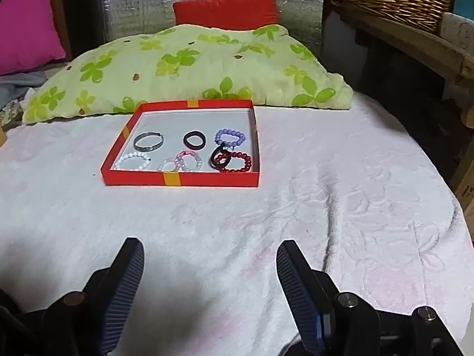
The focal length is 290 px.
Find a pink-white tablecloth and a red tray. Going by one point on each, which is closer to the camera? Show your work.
Pink-white tablecloth: at (249, 237), depth: about 37.8 cm
Red tray: at (184, 180), depth: about 45.9 cm
Compare the depths: 37.8 < 45.9
Closer: pink-white tablecloth
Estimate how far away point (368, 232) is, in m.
0.371
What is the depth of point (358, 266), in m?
0.329
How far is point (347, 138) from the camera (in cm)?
56.8
